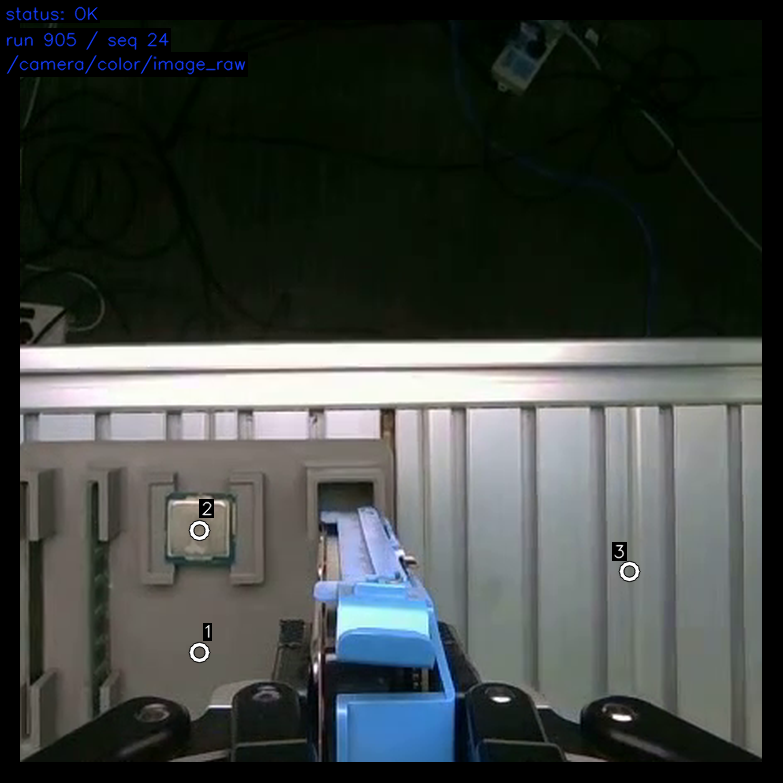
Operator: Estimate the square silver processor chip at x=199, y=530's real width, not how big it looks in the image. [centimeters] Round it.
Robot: ~4 centimeters
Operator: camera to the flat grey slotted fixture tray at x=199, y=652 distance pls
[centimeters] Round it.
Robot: ~36 centimeters
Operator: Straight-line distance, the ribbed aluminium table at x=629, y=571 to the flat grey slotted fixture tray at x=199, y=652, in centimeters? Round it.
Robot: ~25 centimeters
